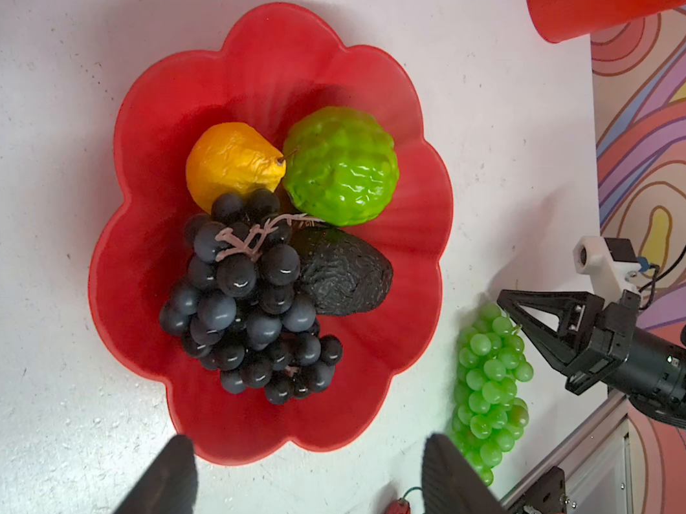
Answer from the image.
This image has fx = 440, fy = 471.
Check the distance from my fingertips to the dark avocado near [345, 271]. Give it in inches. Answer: Around 7.0 in to the dark avocado near [345, 271].
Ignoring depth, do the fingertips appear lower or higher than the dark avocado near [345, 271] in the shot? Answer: In the shot, the fingertips appear lower than the dark avocado near [345, 271].
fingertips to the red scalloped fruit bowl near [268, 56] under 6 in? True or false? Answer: False.
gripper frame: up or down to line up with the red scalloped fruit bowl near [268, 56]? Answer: The gripper should go up.
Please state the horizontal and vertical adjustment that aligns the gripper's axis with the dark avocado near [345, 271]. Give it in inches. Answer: You'd move 1.0 in right and 2.5 in down.
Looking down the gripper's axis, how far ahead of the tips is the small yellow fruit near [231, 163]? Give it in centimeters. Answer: 15.8 cm from the fingertips.
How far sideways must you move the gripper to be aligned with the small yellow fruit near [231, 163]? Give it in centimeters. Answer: Maybe 3.8 cm left.
